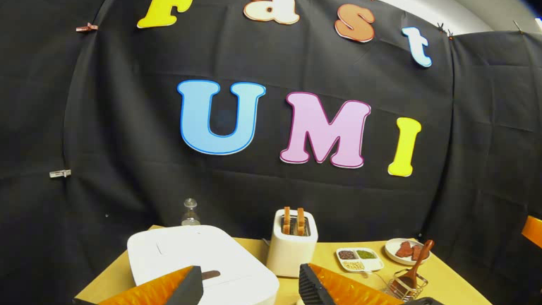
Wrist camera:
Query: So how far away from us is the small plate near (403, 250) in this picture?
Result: 0.679 m.
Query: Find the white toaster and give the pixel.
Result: (292, 245)
